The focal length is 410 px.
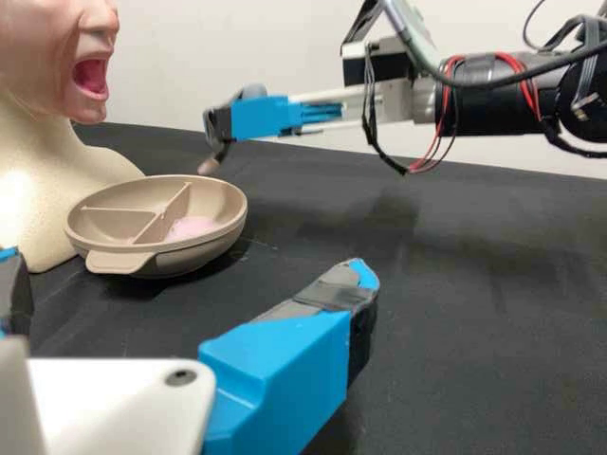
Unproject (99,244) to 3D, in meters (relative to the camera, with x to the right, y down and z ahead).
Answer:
(-0.172, 0.014, 0.352)

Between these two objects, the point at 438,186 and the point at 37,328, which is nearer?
the point at 37,328

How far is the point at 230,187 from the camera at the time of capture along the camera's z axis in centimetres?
47.8

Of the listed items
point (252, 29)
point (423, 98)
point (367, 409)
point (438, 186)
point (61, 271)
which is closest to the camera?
point (367, 409)

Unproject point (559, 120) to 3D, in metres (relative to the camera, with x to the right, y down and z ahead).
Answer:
(0.181, -0.076, 0.297)

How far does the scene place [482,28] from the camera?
570mm

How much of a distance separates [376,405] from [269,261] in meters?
0.188

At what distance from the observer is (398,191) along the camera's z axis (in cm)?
56.6

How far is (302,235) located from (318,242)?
2.3 centimetres

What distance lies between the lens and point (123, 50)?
2.565ft

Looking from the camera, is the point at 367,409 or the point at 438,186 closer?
the point at 367,409

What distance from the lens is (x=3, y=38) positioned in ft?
1.120

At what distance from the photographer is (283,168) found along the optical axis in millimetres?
644

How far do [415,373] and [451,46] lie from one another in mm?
481

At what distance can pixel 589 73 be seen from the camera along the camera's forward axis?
269 millimetres

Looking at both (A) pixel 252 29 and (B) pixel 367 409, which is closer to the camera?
(B) pixel 367 409

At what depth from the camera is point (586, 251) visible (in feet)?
1.419

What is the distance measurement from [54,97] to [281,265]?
263 mm

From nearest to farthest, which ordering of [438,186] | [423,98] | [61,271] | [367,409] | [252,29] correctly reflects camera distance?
[367,409] < [423,98] < [61,271] < [438,186] < [252,29]

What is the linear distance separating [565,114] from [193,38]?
0.621 m

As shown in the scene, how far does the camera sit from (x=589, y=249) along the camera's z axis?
436mm

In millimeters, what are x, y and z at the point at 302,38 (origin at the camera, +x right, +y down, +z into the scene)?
(-2, -297, 652)

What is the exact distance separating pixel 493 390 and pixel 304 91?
21.14 inches
